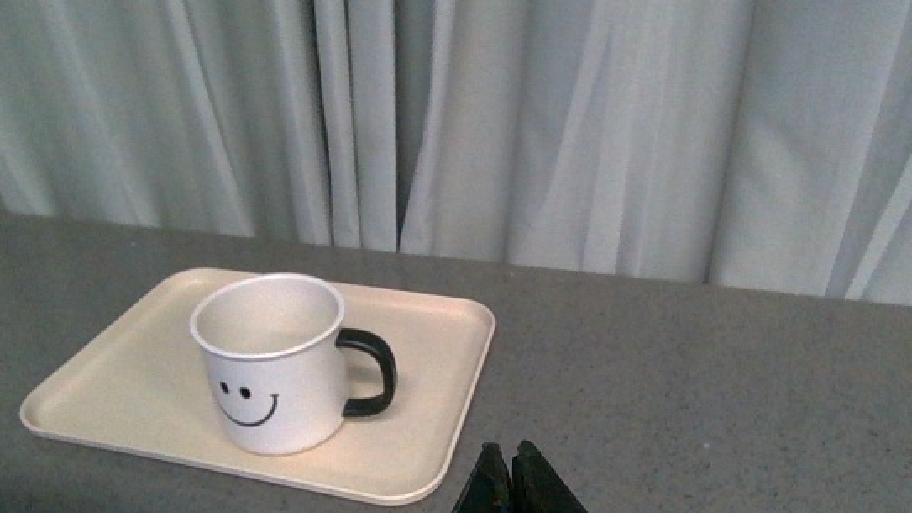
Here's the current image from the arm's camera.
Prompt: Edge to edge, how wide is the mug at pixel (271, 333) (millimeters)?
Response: 99

